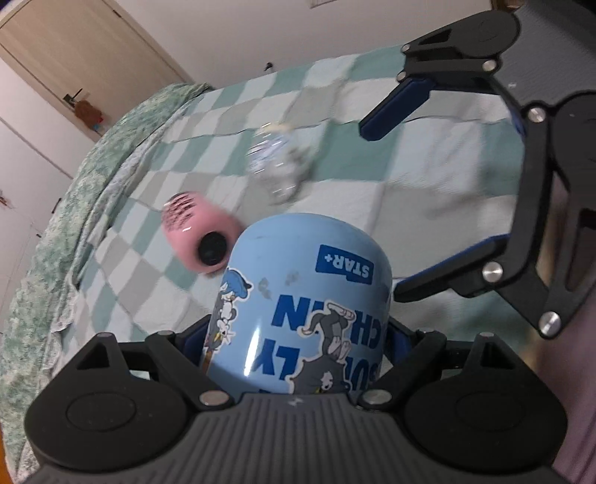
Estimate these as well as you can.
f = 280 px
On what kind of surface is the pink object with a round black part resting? The pink object is resting on a checkered fabric cover.
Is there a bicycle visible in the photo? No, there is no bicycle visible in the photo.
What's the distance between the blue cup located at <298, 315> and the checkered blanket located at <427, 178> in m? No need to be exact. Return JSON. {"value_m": 0.22}
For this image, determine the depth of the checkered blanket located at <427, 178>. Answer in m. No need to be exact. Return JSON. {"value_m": 0.24}
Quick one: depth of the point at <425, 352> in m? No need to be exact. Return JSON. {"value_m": 0.08}
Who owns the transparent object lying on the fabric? The photo cannot tell this.
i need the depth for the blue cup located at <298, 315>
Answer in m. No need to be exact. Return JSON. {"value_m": 0.08}
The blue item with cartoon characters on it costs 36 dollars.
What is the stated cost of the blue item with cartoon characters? The stated cost of the blue item is 36 dollars.
